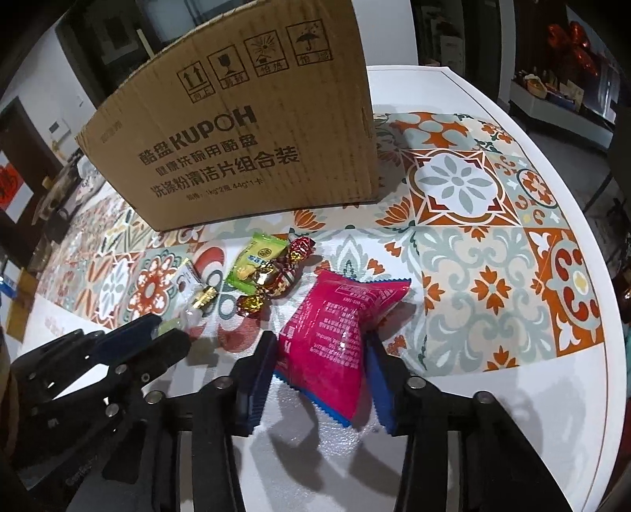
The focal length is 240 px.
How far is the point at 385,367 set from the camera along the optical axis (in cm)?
8.7

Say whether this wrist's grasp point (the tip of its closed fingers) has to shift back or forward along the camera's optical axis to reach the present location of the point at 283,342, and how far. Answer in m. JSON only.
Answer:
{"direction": "back", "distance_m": 0.018}

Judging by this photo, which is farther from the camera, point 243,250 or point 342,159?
point 243,250

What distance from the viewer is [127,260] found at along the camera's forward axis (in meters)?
0.229

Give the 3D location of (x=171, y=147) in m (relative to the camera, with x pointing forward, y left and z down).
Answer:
(0.129, 0.102, -0.085)

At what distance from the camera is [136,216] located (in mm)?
279

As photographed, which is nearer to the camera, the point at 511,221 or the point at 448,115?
the point at 511,221

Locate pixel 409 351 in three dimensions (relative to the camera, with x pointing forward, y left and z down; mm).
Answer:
(120, -49, 43)

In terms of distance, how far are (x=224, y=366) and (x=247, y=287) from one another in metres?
0.054

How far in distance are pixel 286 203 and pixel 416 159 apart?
0.124 m

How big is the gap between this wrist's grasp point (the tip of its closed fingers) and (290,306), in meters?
0.032

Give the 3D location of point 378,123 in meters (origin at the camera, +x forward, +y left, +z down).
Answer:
(0.237, -0.068, -0.171)

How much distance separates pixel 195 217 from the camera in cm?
20.2

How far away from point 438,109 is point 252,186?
26.3 centimetres

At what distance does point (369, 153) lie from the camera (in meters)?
0.134

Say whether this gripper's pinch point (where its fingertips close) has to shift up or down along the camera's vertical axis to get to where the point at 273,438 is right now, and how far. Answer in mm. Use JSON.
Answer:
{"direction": "down", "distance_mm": 58}

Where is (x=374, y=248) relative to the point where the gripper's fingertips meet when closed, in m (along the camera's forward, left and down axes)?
(0.027, -0.035, -0.052)

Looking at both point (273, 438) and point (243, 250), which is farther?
point (243, 250)

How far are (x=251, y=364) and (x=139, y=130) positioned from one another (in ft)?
0.545

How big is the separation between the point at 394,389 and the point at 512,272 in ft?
0.392

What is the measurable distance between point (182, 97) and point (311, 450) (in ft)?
0.690

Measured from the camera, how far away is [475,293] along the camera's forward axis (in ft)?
0.408

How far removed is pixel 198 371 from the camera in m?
0.141

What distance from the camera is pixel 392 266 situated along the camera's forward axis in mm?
147

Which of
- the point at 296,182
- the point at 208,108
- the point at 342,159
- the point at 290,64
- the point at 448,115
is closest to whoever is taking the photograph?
the point at 290,64

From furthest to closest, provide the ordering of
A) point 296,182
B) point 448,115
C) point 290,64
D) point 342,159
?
point 448,115
point 296,182
point 342,159
point 290,64

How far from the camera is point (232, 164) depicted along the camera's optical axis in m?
0.145
